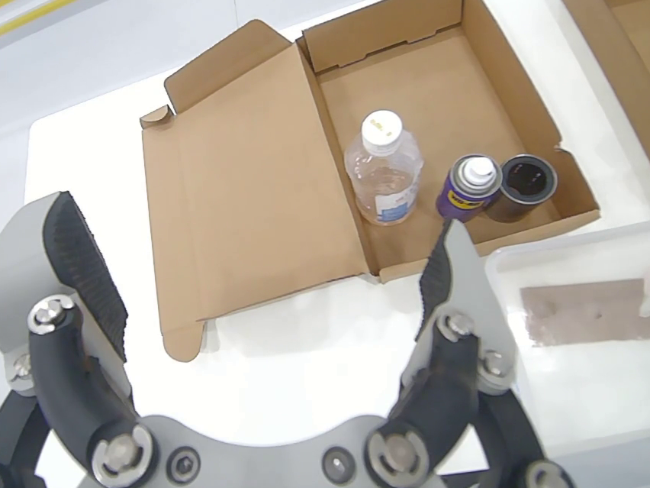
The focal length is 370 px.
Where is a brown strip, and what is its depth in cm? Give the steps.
Location: (635, 306)
Opposite edges: (633, 278), (639, 340)
Size in pixels = √((639 - 633)² + (340 - 278)²) = 62 px
Physical size ≈ 6.0 cm
Depth = focal length × physical size / size in pixels = 370 × 6.0 / 62 = 35.8 cm
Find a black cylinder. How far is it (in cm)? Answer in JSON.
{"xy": [524, 186], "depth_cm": 34.9}
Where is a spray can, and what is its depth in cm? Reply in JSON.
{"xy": [468, 186], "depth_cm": 32.5}
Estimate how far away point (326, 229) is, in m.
0.391
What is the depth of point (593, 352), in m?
0.341
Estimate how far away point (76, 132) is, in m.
0.617
